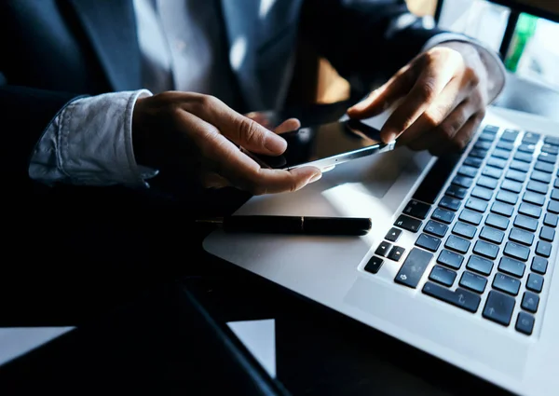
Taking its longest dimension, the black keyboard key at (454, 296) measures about 1.4 in.
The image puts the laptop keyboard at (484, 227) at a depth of 17.2 in.
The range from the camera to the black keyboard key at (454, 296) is 15.2 in.
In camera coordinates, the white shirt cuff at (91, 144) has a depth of 18.7 in.
